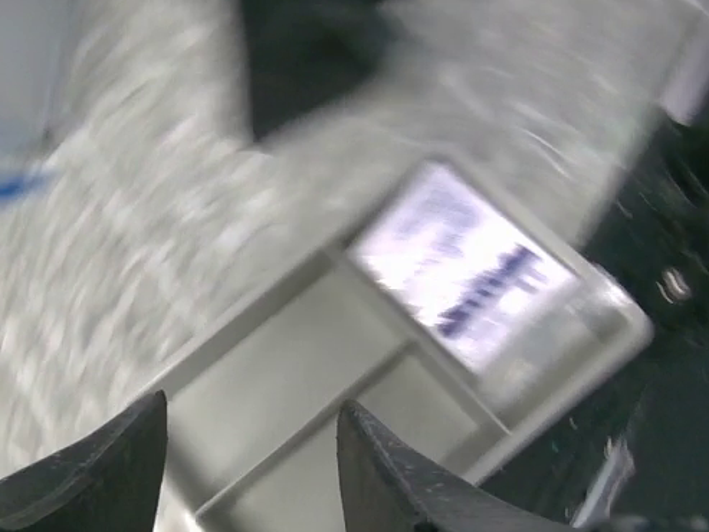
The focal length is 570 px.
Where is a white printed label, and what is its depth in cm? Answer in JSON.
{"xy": [453, 259], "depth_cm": 28.6}
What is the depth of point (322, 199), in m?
0.342
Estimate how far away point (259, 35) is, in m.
0.166
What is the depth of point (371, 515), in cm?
9.6
